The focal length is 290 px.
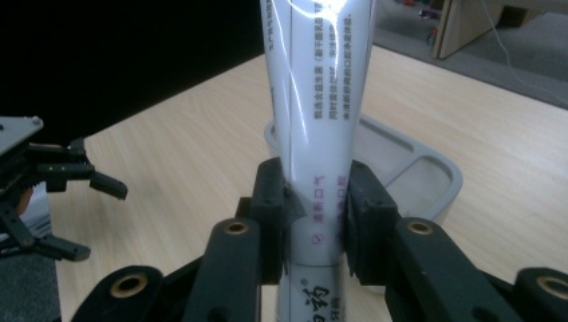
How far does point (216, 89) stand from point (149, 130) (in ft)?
0.460

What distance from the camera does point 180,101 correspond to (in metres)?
0.526

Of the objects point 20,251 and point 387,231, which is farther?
point 20,251

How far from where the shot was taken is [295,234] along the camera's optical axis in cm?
8.4

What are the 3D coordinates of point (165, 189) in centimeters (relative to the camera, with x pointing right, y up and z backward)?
(-15.4, -3.8, -38.0)

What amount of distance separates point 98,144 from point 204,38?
0.991 feet

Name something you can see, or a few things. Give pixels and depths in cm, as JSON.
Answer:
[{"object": "tub", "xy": [428, 168], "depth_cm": 20.4}]

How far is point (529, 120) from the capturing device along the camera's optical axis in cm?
37.1

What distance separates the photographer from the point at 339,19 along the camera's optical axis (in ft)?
0.238

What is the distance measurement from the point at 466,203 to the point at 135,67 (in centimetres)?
59.6

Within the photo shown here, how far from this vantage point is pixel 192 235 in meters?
0.326

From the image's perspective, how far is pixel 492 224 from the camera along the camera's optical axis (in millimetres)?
283

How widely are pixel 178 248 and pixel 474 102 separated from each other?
1.422ft

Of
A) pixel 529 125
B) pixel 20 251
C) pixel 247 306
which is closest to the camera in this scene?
pixel 247 306

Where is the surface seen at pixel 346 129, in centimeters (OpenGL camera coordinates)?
(1.7, 0.8, -7.7)

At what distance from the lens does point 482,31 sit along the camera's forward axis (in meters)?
1.728

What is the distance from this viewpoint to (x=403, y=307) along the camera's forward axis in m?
0.065

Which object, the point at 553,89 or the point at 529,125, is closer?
the point at 529,125
